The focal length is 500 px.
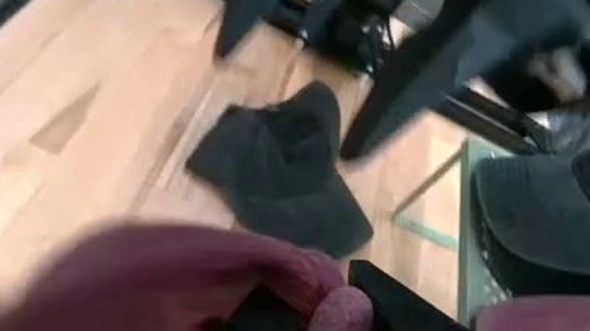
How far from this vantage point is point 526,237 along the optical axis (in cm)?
38.6

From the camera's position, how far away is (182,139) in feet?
1.818

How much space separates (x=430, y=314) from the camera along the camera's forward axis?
76 mm

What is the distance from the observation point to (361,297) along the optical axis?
83 mm

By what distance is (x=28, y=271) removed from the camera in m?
0.408

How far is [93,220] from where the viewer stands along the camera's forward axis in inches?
18.00

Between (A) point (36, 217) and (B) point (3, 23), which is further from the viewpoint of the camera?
(B) point (3, 23)

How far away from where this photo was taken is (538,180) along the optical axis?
411 millimetres

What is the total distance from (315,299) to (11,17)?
0.601m

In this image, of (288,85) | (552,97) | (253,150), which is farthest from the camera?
(288,85)

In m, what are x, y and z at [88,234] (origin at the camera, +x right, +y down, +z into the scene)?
(-0.189, 0.064, 0.447)

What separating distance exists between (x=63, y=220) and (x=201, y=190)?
13.9 cm

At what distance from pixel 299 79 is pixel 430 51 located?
0.554 m

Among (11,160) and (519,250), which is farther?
(11,160)

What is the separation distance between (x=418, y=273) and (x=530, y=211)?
0.209 metres

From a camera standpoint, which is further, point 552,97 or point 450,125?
point 450,125

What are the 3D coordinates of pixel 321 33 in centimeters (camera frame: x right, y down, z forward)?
(3.7, -19.2, 73.9)

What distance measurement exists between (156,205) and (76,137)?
0.108 metres

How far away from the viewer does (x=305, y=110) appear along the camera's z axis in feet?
1.878

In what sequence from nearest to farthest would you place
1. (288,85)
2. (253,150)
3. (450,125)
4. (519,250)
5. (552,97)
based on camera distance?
(552,97) < (519,250) < (253,150) < (288,85) < (450,125)

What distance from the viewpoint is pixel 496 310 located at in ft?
1.080

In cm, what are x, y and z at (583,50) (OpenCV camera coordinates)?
(10.1, -4.1, 18.0)

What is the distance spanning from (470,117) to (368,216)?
0.975 feet
